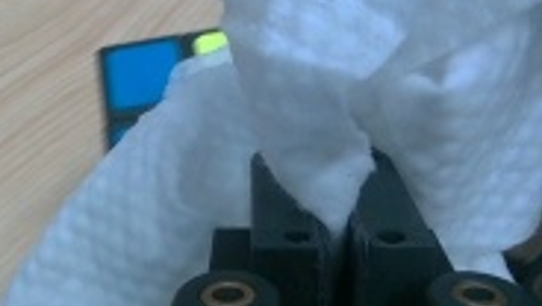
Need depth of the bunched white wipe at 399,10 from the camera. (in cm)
roughly 8.5 centimetres

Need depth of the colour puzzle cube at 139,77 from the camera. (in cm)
roughly 17.3 centimetres

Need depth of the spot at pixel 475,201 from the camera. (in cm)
roughly 10.0 centimetres

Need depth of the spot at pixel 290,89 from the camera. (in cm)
roughly 8.3 centimetres

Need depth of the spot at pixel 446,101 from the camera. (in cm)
roughly 8.6 centimetres

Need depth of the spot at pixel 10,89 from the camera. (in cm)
roughly 19.8 centimetres

